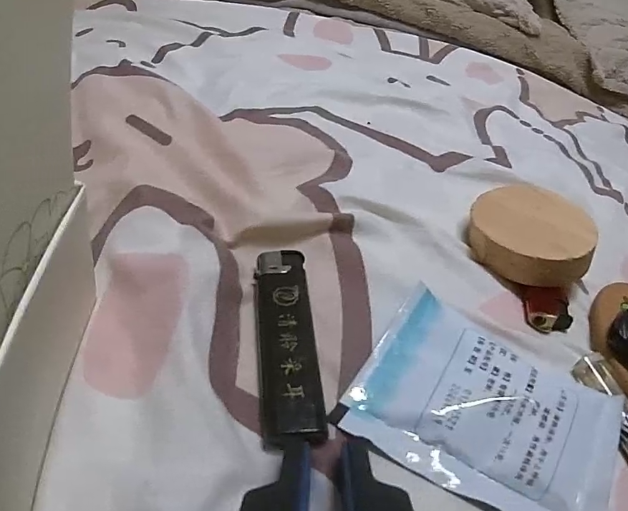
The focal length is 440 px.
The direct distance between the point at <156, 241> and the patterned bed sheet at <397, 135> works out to 0.18 m.
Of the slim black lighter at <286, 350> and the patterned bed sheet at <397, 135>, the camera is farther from the patterned bed sheet.
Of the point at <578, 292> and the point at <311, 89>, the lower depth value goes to the point at <578, 292>.
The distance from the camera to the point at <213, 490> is 0.10 m.
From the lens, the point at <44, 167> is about 0.09 m away.
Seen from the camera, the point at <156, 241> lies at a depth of 0.16 m.
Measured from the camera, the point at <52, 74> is 0.08 m away.
